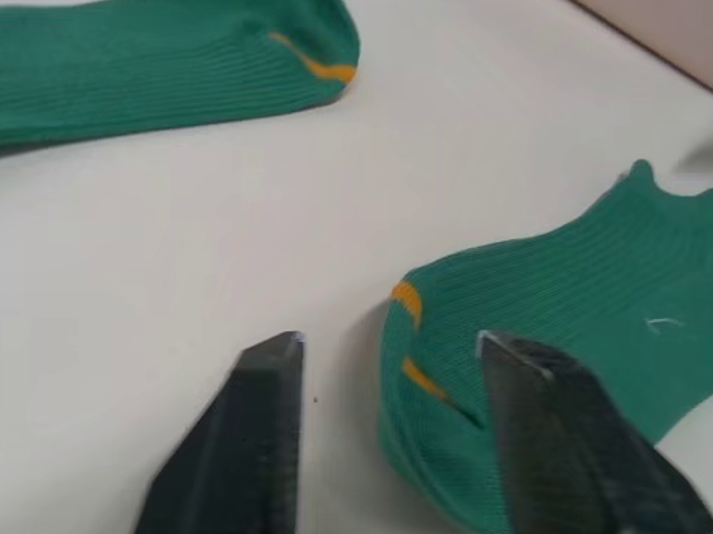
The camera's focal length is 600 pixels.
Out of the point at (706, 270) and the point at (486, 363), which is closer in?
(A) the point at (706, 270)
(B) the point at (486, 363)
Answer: B
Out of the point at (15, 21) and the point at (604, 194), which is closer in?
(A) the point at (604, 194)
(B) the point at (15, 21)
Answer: B
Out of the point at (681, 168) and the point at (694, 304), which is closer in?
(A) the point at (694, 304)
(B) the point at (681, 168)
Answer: A
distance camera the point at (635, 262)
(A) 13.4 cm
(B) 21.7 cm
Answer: B
